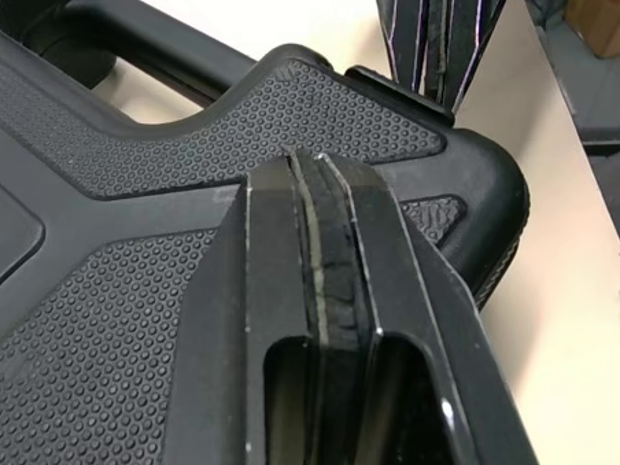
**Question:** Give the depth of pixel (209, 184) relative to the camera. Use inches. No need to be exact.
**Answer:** roughly 4 in

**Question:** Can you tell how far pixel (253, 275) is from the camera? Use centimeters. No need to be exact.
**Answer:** roughly 6 cm

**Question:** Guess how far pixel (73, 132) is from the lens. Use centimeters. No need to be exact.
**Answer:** roughly 12 cm

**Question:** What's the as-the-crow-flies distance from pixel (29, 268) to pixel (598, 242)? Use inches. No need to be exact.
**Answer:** roughly 6 in

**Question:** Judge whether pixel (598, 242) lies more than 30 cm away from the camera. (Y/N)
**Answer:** N

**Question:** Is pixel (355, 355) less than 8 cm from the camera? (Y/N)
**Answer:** Y

